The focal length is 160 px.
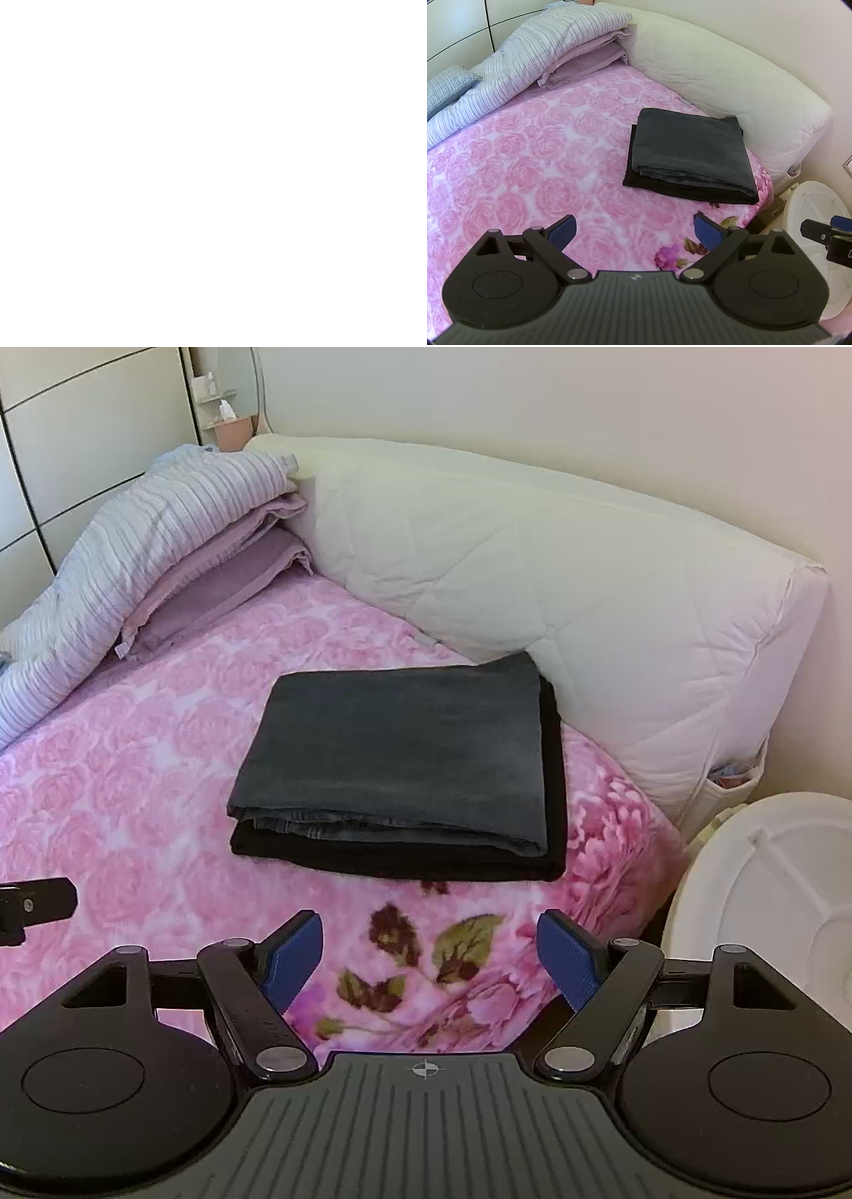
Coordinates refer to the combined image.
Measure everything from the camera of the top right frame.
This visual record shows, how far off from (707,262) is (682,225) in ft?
0.924

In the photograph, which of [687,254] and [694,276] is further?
[687,254]

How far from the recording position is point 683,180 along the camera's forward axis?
331mm

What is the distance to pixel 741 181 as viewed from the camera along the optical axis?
31.3 centimetres

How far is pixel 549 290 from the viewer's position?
0.044m

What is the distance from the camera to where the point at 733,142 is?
35.8 cm

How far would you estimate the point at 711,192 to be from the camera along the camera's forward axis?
33.9 cm

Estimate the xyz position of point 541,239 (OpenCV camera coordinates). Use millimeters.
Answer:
(-52, 35, 74)

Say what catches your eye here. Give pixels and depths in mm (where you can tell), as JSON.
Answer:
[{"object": "dark grey folded garment", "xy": [690, 148], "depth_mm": 341}, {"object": "black folded garment", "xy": [690, 190], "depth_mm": 339}, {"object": "pink rose-patterned blanket", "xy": [533, 159]}, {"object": "white quilted bolster", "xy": [719, 79]}]

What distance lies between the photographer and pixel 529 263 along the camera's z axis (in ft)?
0.177

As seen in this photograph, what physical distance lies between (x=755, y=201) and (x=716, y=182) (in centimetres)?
14.1

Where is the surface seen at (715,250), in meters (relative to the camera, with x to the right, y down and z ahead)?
(0.038, 0.037, 0.068)

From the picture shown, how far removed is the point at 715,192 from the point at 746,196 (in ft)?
0.309

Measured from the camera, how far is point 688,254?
302 millimetres

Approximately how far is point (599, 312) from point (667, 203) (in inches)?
12.33

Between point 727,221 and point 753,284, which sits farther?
point 727,221

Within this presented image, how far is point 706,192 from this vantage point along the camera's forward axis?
339mm
